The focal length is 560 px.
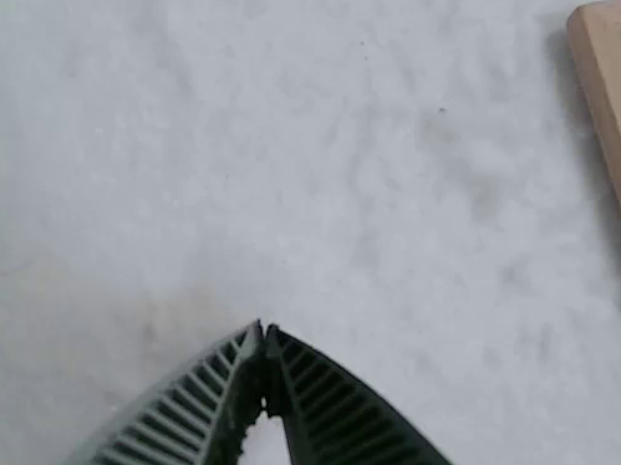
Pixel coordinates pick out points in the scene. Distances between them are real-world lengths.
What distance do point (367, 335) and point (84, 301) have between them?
72 millimetres

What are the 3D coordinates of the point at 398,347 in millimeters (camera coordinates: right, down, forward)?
(22, 29, 140)

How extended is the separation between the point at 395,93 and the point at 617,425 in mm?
99

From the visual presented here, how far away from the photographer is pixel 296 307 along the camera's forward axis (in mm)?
141

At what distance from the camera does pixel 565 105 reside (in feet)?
0.500

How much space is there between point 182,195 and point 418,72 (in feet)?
0.235

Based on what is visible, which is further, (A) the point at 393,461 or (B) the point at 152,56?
(B) the point at 152,56

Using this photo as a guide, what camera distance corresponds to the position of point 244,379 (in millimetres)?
108

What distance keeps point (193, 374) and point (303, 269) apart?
0.156 feet

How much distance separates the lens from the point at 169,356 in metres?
0.138

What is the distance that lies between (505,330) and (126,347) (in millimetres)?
94

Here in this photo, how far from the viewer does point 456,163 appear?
149mm

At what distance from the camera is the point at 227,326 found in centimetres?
14.0

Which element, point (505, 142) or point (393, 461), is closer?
point (393, 461)

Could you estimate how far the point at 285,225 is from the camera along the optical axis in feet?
0.476

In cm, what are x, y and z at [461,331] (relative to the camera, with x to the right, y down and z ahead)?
(3.7, 2.5, 14.1)

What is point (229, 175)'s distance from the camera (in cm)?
14.7

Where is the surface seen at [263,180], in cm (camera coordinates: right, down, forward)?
(-1.2, -1.4, 14.7)

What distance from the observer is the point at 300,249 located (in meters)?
0.144

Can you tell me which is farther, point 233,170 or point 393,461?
point 233,170

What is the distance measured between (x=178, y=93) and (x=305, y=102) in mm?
34
